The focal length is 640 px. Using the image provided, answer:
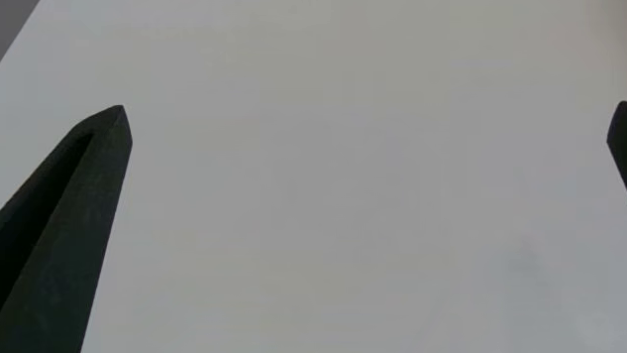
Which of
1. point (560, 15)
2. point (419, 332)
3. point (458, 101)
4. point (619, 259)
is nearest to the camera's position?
point (419, 332)

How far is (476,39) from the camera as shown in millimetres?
454

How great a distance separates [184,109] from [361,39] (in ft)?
0.45

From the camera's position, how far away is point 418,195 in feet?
1.17

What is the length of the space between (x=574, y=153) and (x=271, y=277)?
0.645 ft

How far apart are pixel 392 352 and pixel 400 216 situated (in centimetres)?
7.9

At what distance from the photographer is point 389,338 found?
302mm

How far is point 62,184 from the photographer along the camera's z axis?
0.10m

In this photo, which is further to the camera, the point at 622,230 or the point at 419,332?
the point at 622,230

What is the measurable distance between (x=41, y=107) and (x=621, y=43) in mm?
402

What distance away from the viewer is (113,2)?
487mm

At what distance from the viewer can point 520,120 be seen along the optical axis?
15.65 inches

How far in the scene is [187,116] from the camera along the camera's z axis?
0.40 meters

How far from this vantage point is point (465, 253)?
33.3cm

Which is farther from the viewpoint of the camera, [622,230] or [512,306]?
[622,230]

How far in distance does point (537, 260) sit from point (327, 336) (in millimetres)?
116

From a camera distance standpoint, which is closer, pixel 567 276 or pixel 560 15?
pixel 567 276

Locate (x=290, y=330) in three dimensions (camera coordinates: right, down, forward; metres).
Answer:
(-0.011, 0.073, 0.305)

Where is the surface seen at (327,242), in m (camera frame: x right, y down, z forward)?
(0.008, 0.034, 0.338)

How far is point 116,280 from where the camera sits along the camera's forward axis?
32.5 cm

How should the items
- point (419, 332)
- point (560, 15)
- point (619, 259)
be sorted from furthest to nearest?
point (560, 15) > point (619, 259) > point (419, 332)

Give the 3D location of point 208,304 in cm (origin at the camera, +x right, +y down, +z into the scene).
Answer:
(-5.1, 6.2, 31.5)

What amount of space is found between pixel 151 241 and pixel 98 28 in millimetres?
202
